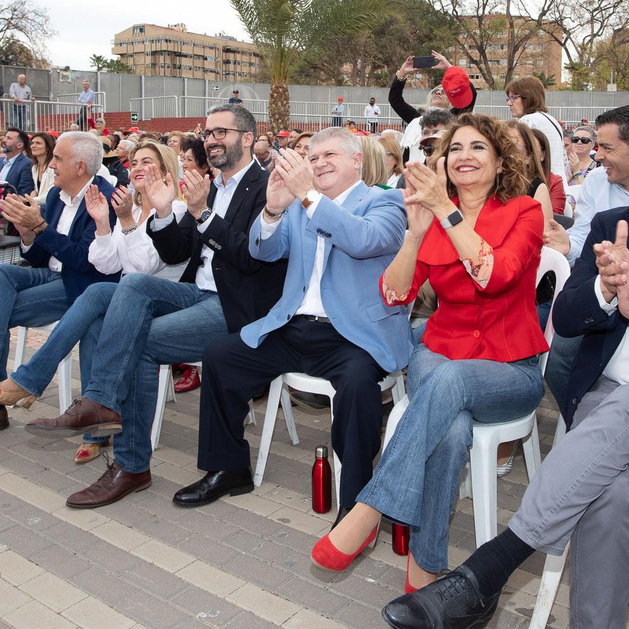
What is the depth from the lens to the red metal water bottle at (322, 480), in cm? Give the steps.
Opposite edges: (322, 445), (322, 514)
Physical size across the line of sight ≈ 29.2 cm
Size in pixels = 514 − 445 = 69 px
Focal length ≈ 730 px
Distance = focal length × physical size / size in pixels = 730 × 29.2 / 69 = 308.9 cm
